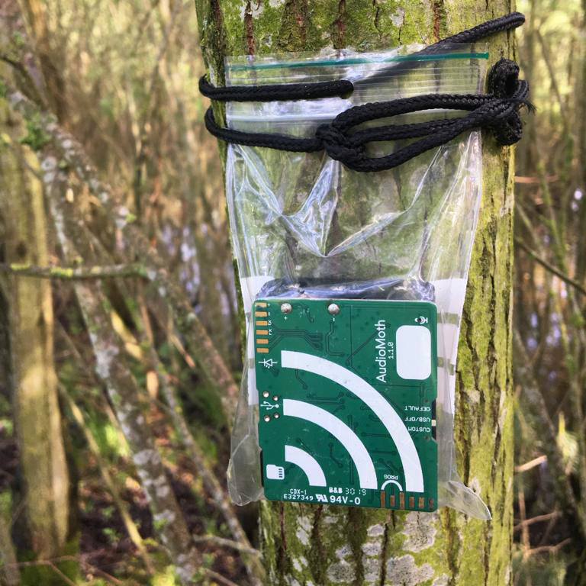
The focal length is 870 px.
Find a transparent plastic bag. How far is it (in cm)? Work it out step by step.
Location: (355, 220)
Edge pixels: (355, 56), (439, 502)
Apparent size = sqrt((439 - 355)^2 + (502 - 56)^2) = 454 px
Physical size ≈ 13.1 cm
Depth = focal length * physical size / apparent size = 870 * 13.1 / 454 = 25.1 cm
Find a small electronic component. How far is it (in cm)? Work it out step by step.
Location: (348, 401)
Edge pixels: (323, 299), (372, 507)
Apparent size = sqrt((372 - 323)^2 + (507 - 299)^2) = 214 px
Physical size ≈ 6.1 cm
Depth = focal length * physical size / apparent size = 870 * 6.1 / 214 = 24.8 cm
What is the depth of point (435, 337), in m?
0.243
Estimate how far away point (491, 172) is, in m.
0.258
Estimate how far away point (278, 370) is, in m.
0.254
